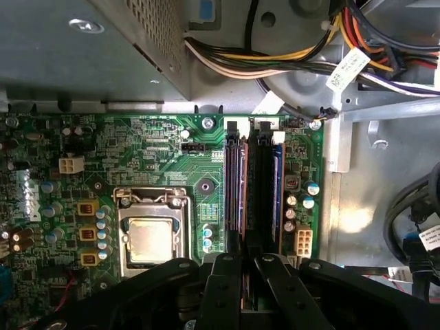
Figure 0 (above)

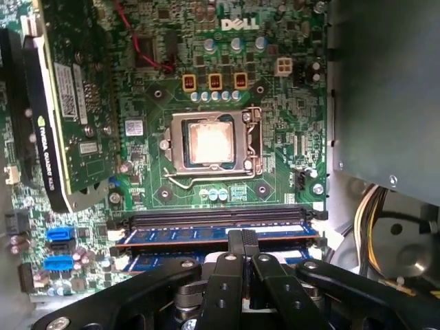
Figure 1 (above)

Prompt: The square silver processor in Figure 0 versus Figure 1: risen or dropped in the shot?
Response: Dropped

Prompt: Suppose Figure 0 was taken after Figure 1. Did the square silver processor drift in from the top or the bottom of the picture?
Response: The top

